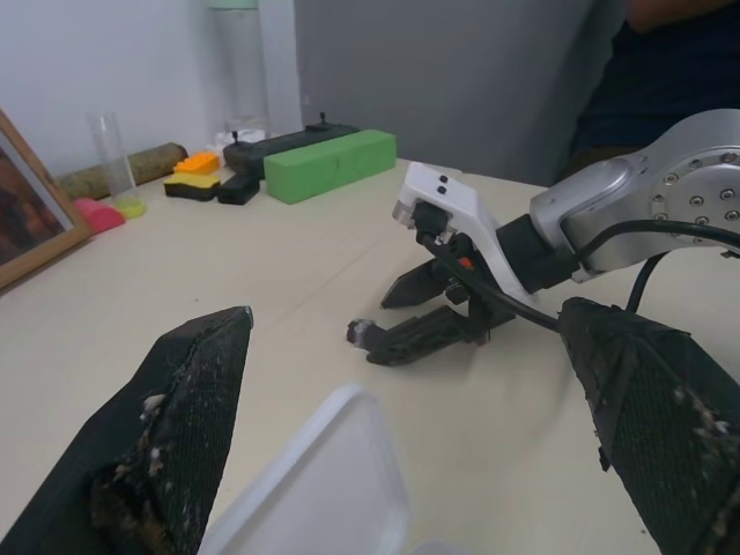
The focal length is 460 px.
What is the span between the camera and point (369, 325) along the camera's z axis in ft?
1.091

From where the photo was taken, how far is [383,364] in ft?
1.026

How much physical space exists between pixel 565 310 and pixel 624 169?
7.25 inches

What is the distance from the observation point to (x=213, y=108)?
2.417 feet

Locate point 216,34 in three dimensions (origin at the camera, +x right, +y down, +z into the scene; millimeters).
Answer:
(-238, -382, 701)

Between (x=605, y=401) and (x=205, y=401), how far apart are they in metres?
0.071

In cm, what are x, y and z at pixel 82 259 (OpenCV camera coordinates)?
(-29.3, -2.1, 45.9)

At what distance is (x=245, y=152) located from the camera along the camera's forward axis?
64.0 cm

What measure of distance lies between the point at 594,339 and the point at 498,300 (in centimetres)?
18.3

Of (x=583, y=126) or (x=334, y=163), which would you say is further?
(x=583, y=126)

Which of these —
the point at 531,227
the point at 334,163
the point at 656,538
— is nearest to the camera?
the point at 656,538

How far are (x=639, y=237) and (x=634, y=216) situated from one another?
1.2cm

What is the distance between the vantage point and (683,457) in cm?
6.4

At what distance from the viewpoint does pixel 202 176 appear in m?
0.607

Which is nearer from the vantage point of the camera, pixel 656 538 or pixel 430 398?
pixel 656 538

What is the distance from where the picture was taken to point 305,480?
151mm

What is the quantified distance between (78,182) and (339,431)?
0.554 m

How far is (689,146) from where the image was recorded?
0.217m

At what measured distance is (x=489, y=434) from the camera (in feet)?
0.869

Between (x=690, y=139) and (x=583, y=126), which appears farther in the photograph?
(x=583, y=126)

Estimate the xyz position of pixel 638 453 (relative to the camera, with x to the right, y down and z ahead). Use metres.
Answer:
(0.044, 0.029, 0.074)

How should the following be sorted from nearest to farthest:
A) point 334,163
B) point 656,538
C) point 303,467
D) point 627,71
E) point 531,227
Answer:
point 656,538
point 303,467
point 531,227
point 334,163
point 627,71

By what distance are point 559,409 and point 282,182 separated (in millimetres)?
413
